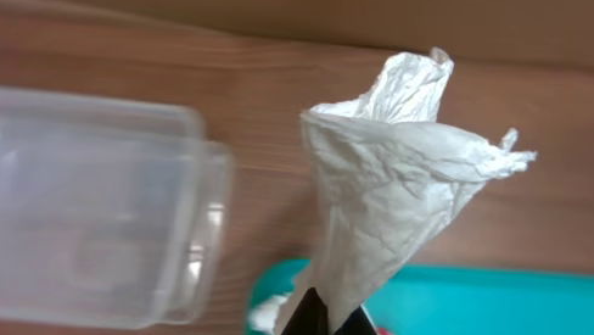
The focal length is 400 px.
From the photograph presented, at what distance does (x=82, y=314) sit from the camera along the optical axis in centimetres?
41.7

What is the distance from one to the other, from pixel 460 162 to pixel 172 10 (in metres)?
0.451

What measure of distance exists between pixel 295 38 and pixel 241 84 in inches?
3.36

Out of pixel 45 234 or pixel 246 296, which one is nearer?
pixel 246 296

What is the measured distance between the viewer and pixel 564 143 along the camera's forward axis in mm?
425

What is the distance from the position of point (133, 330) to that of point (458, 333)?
12.87 inches

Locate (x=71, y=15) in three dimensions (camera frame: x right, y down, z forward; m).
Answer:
(-0.279, -0.189, 0.514)

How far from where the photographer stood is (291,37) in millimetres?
477

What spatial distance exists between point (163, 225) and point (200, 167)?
73 mm

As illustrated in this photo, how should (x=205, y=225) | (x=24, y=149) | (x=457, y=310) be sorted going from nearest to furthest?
(x=457, y=310) < (x=205, y=225) < (x=24, y=149)

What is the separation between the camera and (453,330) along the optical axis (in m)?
0.383

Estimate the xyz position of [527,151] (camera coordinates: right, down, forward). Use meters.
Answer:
(0.262, -0.018, 0.427)

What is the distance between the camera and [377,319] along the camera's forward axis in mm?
392

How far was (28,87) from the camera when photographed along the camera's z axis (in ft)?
1.627

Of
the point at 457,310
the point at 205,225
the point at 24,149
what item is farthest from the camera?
the point at 24,149

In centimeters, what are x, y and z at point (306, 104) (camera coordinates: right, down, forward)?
(1.1, -7.3, 46.1)

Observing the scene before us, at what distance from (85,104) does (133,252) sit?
18.5 cm

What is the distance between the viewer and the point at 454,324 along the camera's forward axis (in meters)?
0.384

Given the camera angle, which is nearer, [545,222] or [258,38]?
[545,222]

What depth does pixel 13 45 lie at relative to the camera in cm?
51.3

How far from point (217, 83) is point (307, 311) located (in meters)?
0.430

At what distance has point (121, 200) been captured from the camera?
44.6 centimetres
